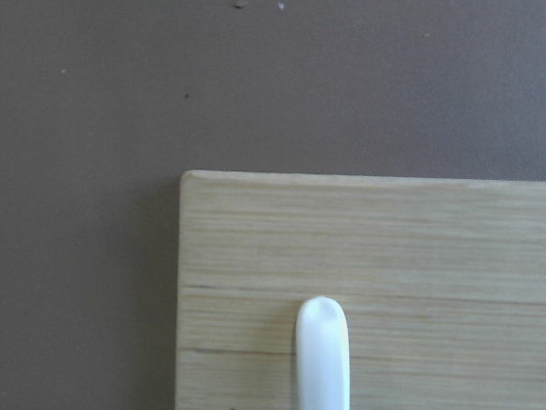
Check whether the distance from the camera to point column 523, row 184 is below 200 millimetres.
yes

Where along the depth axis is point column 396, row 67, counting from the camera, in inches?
6.5 inches

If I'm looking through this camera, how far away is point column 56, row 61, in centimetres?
17.2 centimetres

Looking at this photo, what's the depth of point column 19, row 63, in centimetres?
17.2 centimetres

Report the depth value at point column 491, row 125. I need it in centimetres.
16.4 centimetres

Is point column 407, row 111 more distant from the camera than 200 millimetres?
no

